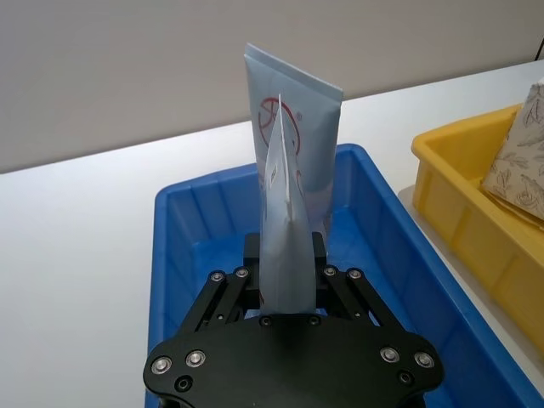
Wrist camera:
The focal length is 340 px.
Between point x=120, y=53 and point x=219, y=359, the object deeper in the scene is point x=120, y=53.
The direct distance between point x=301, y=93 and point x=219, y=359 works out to 126 mm.
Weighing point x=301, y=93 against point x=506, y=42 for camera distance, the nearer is point x=301, y=93.
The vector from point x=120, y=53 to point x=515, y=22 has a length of 523 mm.
